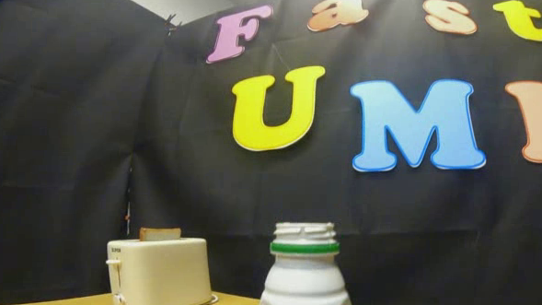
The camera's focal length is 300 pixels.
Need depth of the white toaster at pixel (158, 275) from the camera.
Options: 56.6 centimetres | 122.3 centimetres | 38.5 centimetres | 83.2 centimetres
56.6 centimetres

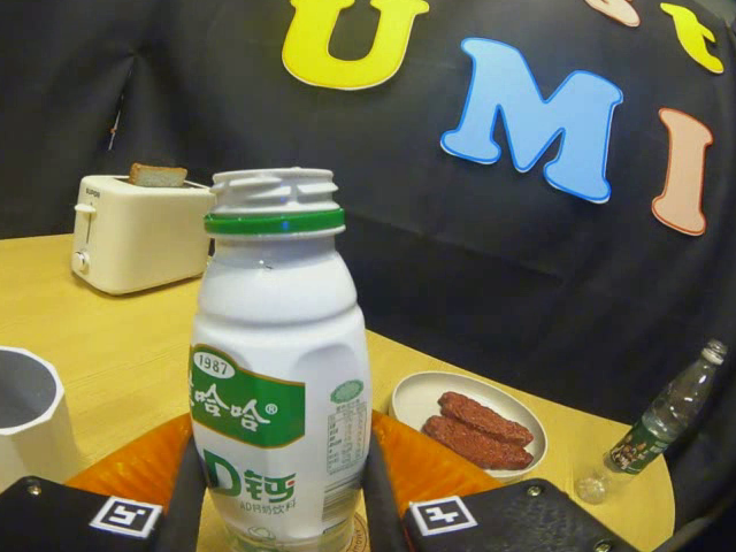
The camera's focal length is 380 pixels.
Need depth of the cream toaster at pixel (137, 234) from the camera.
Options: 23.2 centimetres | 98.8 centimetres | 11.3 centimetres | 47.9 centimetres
47.9 centimetres

